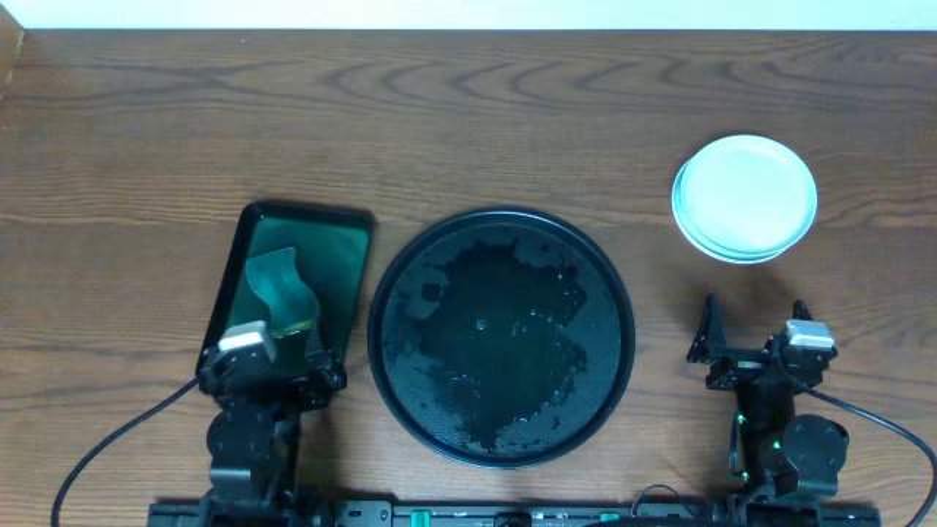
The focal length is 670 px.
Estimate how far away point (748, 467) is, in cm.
67.1
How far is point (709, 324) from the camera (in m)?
0.718
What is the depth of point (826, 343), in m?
0.706
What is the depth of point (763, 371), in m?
0.687
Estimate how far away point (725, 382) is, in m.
0.720
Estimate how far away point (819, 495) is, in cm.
58.6
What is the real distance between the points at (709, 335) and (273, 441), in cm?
44.7
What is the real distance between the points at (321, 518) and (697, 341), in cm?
45.4
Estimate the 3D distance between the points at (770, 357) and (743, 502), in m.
0.149
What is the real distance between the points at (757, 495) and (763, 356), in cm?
13.9
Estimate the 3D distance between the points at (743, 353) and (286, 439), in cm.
47.1
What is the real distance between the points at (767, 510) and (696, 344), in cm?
18.3
